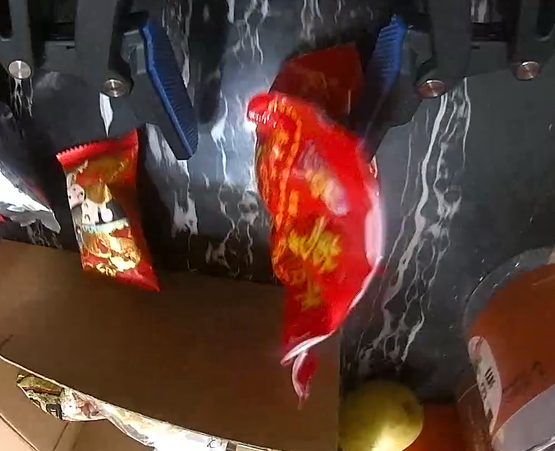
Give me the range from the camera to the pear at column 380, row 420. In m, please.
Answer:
0.164 m
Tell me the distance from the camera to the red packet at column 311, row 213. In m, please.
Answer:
0.079 m
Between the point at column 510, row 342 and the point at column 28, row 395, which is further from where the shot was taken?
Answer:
the point at column 28, row 395
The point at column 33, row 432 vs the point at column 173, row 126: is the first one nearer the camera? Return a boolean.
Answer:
false
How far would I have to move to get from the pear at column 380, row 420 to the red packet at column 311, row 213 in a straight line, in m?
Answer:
0.151 m
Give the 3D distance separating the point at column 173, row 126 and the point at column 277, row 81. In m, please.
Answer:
0.041 m
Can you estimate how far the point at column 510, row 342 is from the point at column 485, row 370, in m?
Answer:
0.020 m
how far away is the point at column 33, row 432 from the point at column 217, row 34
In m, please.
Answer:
0.331 m
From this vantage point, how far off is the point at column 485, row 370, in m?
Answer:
0.126 m
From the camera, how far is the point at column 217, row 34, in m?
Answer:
0.113 m
